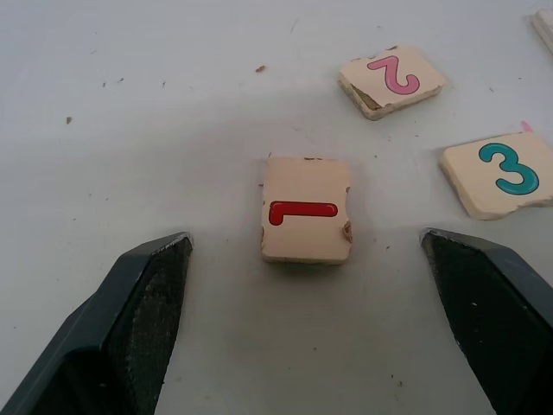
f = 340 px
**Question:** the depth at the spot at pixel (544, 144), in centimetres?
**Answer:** 11.4 cm

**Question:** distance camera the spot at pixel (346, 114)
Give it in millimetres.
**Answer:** 126 mm

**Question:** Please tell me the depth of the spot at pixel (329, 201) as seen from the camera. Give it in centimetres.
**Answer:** 10.3 cm

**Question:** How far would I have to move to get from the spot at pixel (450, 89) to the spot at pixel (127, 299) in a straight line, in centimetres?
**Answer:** 13.3 cm

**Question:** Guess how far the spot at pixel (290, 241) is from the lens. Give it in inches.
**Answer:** 3.8 in

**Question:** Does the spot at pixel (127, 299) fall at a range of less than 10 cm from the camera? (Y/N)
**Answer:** Y

